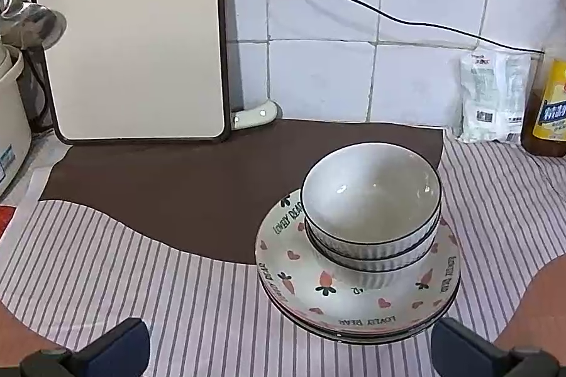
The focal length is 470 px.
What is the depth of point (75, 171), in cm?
61.9
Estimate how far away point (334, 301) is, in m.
0.436
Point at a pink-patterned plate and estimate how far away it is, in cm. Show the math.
Pixel: (341, 303)
Endpoints: (255, 252), (456, 292)
Apparent size = sqrt((456 - 255)^2 + (292 - 252)^2) = 205 px
Actual size ≈ 19.4 cm
Distance = focal length * actual size / apparent size = 470 * 19.4 / 205 = 44.5 cm
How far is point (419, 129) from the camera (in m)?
0.691
